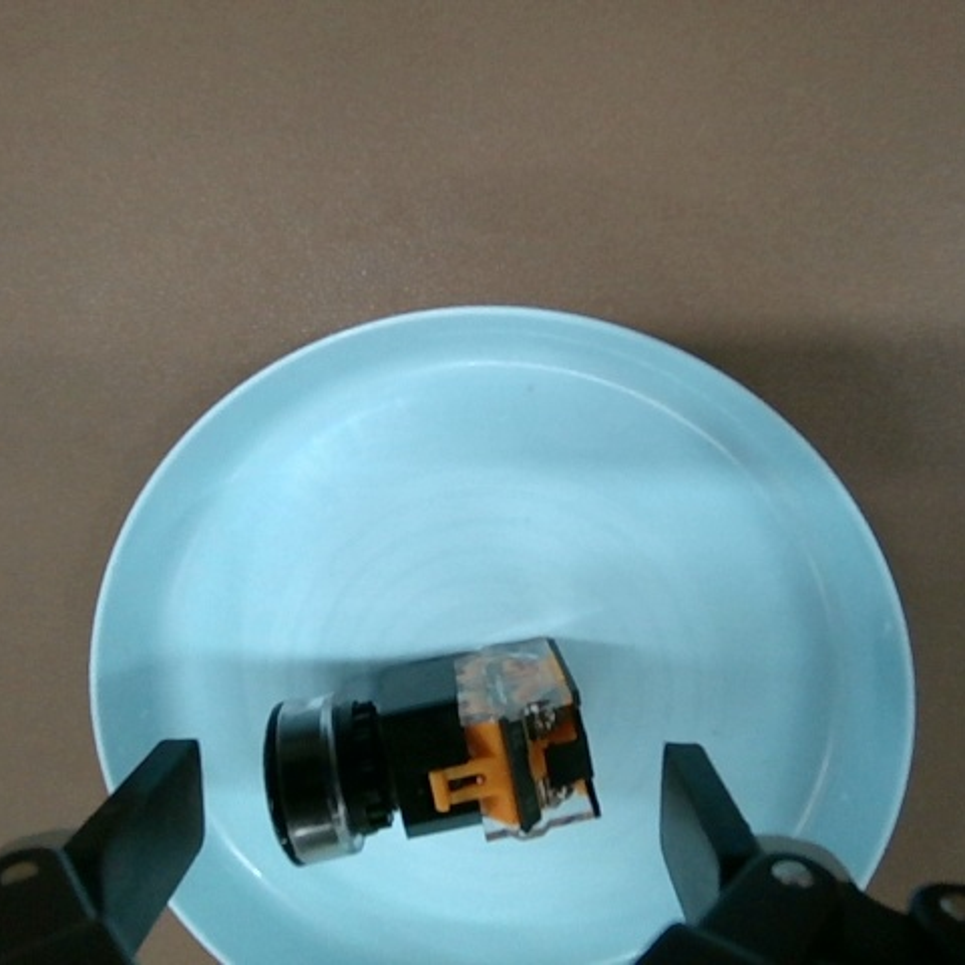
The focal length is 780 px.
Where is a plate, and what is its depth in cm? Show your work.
Pixel: (449, 481)
Opposite edges: (93, 636), (905, 636)
Apparent span = 905 - 93 = 812 px
Actual span ≈ 18.0 cm
Depth = focal length * actual span / apparent span = 780 * 18.0 / 812 = 17.3 cm
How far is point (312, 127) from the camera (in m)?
0.17
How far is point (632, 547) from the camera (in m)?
0.18
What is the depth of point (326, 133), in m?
0.17
